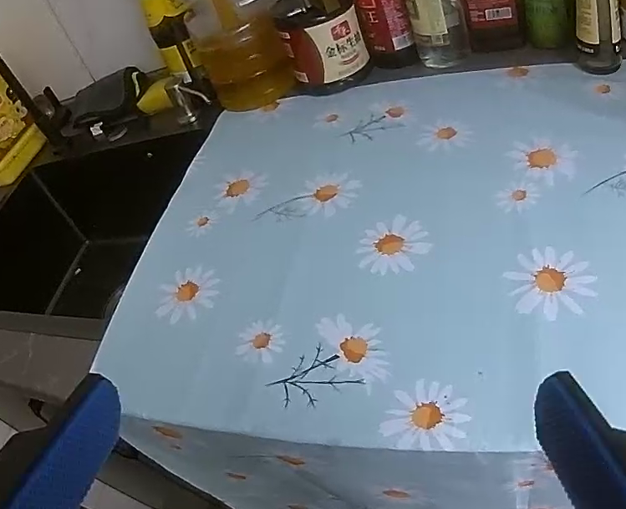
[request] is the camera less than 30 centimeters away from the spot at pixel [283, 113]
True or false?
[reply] false
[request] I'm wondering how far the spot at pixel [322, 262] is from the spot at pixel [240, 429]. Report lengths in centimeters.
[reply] The distance of the spot at pixel [240, 429] from the spot at pixel [322, 262] is about 15.3 centimeters.
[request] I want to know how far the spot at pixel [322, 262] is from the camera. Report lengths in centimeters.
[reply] The depth of the spot at pixel [322, 262] is 42.5 centimeters.
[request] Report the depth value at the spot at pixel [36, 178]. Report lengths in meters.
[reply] The camera sees the spot at pixel [36, 178] at a depth of 0.803 meters.
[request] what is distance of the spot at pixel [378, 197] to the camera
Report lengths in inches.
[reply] The distance from the camera to the spot at pixel [378, 197] is 17.9 inches.
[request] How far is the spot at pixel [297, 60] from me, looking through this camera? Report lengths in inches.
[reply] The range from the camera to the spot at pixel [297, 60] is 23.0 inches.
